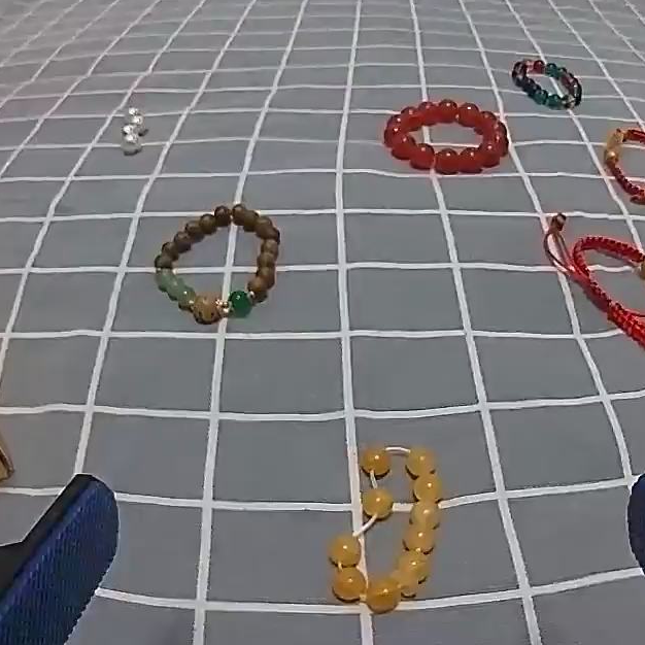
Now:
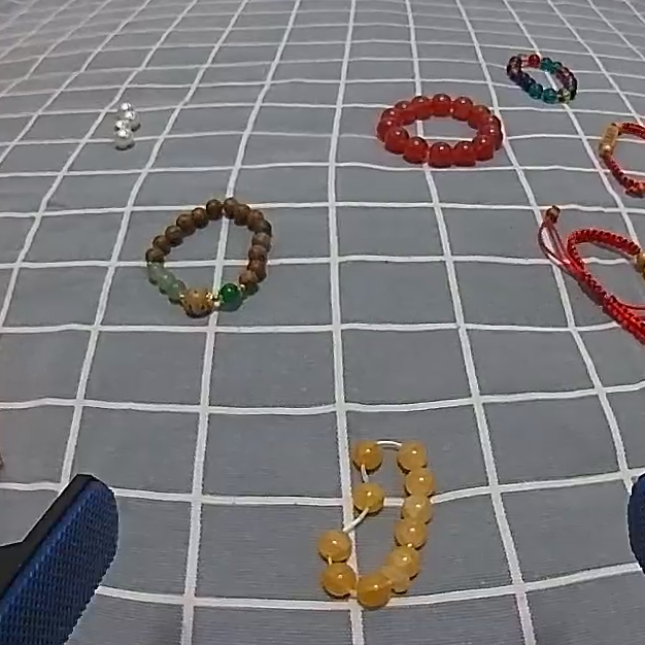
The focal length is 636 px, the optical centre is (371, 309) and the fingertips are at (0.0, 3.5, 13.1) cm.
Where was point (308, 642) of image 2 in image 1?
out of view
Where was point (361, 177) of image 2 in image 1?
[368, 184]
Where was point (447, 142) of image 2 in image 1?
[453, 149]
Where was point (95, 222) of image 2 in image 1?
[103, 227]
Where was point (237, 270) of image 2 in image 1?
[246, 276]
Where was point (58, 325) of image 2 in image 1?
[68, 330]
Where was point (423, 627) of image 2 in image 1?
[432, 631]
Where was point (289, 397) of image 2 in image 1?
[298, 403]
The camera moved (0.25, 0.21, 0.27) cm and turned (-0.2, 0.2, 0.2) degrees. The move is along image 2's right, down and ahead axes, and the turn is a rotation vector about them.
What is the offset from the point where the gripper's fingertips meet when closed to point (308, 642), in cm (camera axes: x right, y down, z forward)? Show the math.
Same point in image 1: out of view, so can't triangulate
Estimated depth ≈ 16.3 cm
Right of the camera ≈ -1.8 cm
Down from the camera ≈ 9.5 cm
From the fingertips = (right, down, depth) - fingertips = (-1.8, 9.5, 16.3) - (0.0, 3.5, 13.1) = (-1.8, 6.0, 3.2) cm
Would the fingertips close on that exact spot? no
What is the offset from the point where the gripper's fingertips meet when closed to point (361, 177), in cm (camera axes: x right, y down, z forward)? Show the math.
Same point in image 1: (368, 184)
Lens distortion: small
Corrected for the turn = (368, 184) rotated by (0.2, -0.2, -0.2) degrees = (365, 182)
Shift in y = 182 - 177 = 5 px, too small to triangulate
Estimated depth ≈ 31.5 cm
Right of the camera = (x - centre x) * depth / focal length = (361 - 371) * 31.5 / 636 = -0.5 cm
Down from the camera = (y - centre y) * depth / focal length = (177 - 309) * 31.5 / 636 = -6.5 cm
From the fingertips = (right, down, depth) - fingertips = (-0.5, -6.5, 31.5) - (0.0, 3.5, 13.1) = (-0.5, -10.0, 18.4) cm
Would the fingertips close on that exact spot? no
